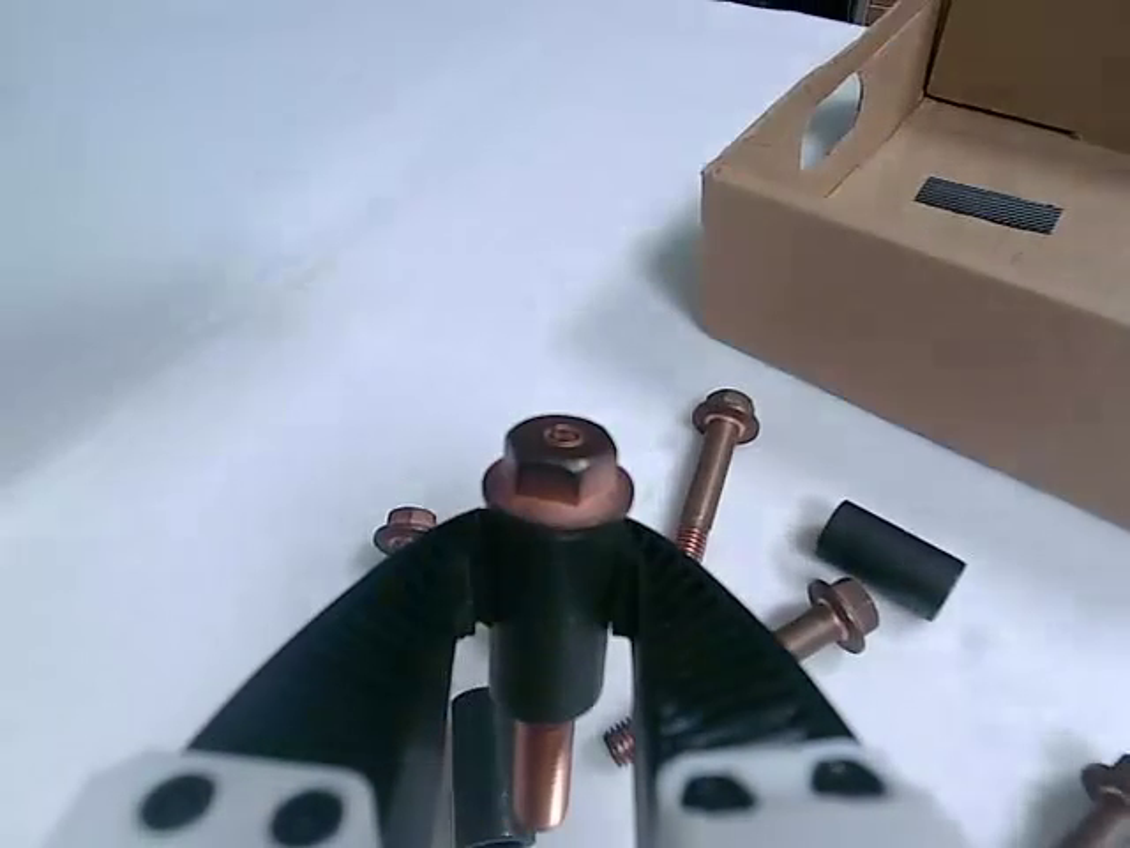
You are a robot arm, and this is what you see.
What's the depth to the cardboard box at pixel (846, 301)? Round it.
23 cm
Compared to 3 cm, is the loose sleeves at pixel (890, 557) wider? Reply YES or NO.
NO
